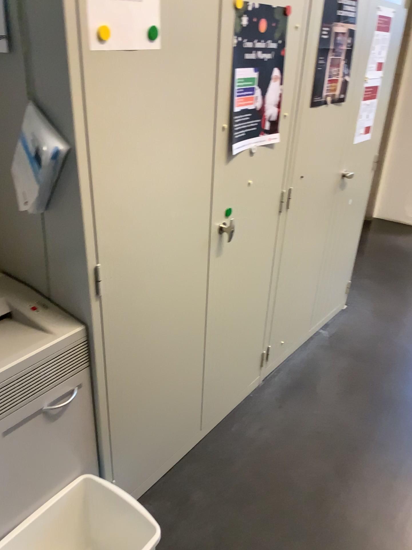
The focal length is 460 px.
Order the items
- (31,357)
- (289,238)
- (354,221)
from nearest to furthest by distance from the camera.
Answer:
(31,357), (289,238), (354,221)

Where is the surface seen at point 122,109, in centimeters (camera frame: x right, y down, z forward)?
(-20, -39, 108)

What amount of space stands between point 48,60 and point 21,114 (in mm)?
169

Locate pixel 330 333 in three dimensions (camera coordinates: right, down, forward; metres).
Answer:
(0.74, 0.35, 2.73)

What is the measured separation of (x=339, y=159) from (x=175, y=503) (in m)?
1.69

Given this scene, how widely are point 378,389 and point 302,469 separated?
2.25 feet

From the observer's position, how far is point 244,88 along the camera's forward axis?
55.4 inches

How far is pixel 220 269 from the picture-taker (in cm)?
167

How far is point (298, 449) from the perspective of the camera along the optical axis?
1.92m

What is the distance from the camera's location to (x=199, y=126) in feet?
4.34

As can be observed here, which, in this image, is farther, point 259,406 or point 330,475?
point 259,406

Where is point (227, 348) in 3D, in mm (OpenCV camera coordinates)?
(90, 309, 1923)

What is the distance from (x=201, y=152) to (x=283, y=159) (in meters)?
0.53

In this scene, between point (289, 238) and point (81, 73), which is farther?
point (289, 238)

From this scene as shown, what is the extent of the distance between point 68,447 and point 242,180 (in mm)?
1011

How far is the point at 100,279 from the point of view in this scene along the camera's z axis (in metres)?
1.21

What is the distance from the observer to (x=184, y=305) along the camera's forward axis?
5.11ft

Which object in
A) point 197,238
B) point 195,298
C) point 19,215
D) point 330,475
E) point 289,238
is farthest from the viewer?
point 289,238

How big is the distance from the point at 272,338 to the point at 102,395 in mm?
1108

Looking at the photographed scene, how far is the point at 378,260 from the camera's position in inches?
148

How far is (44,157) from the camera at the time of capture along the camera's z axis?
1.02m

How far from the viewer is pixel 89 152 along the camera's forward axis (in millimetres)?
1047

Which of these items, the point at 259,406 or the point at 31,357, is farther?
the point at 259,406
